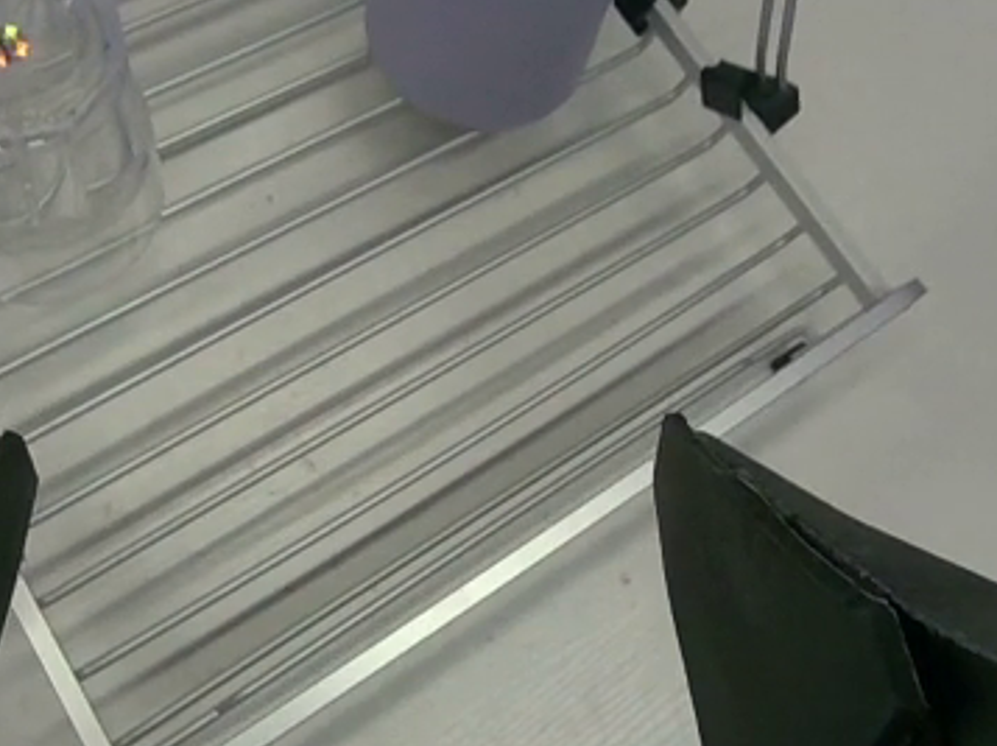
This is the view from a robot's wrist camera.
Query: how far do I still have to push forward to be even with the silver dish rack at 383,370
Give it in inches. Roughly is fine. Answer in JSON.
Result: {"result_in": 7}
